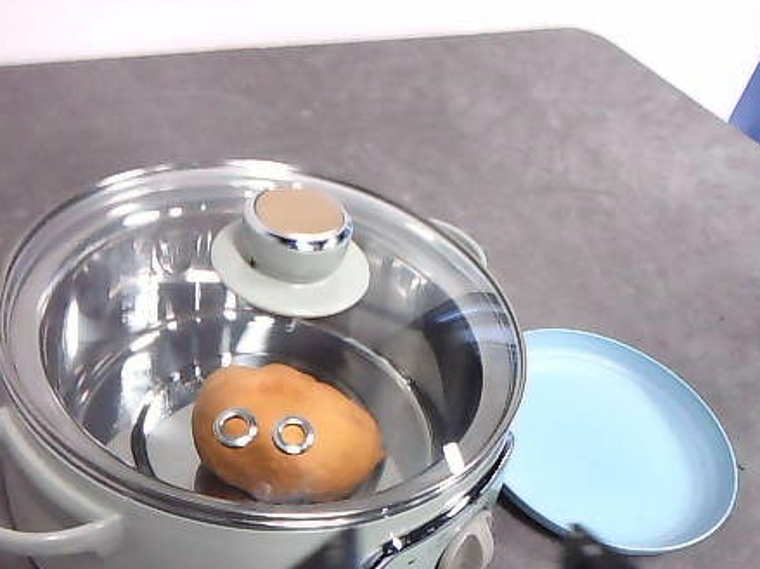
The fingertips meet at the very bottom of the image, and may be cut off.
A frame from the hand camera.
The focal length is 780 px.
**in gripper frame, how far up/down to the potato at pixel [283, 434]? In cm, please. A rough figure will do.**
5 down

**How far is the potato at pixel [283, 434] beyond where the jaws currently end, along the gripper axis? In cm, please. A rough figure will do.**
17

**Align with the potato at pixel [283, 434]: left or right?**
left

